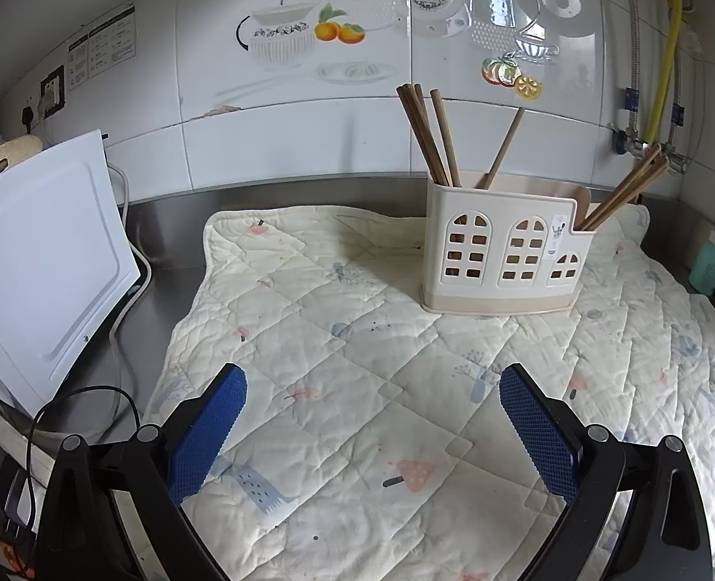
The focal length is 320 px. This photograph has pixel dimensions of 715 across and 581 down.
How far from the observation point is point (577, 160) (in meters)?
0.396

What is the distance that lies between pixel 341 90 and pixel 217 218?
0.246m

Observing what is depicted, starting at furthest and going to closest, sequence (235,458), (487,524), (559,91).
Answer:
(559,91) → (235,458) → (487,524)

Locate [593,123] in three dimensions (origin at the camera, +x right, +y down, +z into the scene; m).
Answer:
(0.385, -0.272, 0.354)

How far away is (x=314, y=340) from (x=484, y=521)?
0.744 ft

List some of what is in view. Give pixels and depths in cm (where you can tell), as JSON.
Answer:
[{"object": "cream utensil holder", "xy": [502, 259], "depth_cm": 29.2}, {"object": "quilted mat", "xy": [370, 356], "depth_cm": 29.1}, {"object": "white appliance", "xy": [37, 263]}, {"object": "steel counter", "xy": [165, 233], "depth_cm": 44.3}]

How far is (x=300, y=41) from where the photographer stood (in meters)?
0.309

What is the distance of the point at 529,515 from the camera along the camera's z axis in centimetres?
15.2

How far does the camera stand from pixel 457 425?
0.223m

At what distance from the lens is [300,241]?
1.422 feet

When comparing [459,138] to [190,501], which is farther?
[459,138]

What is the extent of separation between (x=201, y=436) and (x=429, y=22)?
46.6 centimetres

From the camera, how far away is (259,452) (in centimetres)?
21.0

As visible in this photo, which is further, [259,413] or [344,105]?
[344,105]

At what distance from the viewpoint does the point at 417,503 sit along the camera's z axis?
174 mm

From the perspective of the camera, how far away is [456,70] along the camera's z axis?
1.091ft

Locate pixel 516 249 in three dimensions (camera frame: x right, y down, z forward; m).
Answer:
(0.158, -0.040, 0.283)

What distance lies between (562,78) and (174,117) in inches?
23.17
